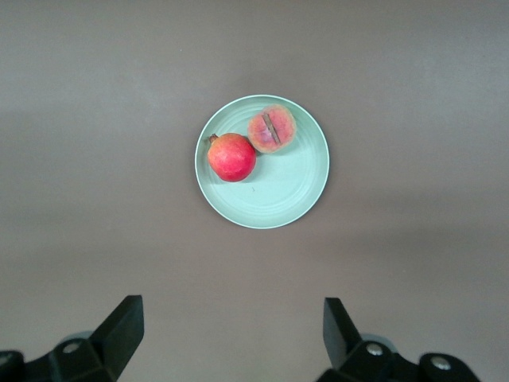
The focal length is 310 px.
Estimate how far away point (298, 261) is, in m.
0.568
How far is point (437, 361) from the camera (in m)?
0.096
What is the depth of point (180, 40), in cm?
51.5
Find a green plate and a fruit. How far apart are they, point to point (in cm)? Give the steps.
Green plate: at (287, 181), depth: about 54.3 cm
Fruit: at (231, 155), depth: about 46.8 cm
Offset across the image: about 10.0 cm
Depth offset = 54.3 - 46.8 = 7.5 cm
Distance = sqrt(offset across the image^2 + depth offset^2) = sqrt(10.0^2 + 7.5^2) = 12.5 cm
